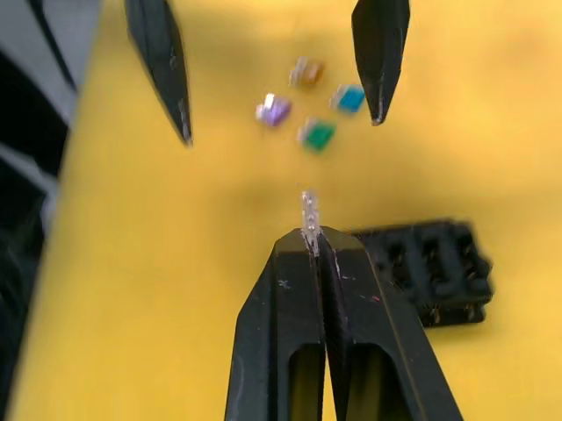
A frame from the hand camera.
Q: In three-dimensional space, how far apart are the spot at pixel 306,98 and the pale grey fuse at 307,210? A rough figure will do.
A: 0.15 metres.
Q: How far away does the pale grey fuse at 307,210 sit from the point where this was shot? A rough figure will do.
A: 0.10 metres.
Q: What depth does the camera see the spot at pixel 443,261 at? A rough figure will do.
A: 0.15 metres.
